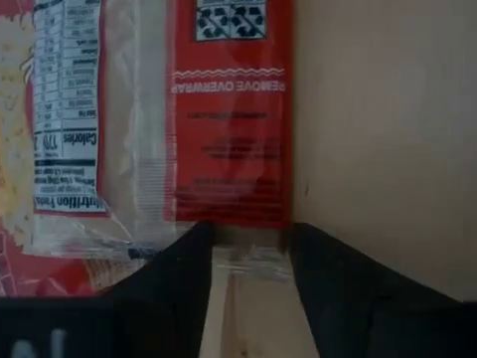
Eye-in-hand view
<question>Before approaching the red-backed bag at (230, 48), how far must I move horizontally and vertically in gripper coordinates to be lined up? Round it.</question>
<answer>To line the gripper up with the red-backed bag at (230, 48) in its own frame, it should move 1 cm to the left and 6 cm up.</answer>
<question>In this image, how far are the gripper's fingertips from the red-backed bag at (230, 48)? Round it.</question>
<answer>Straight-line range from the fingertips to the red-backed bag at (230, 48): 6 cm.</answer>
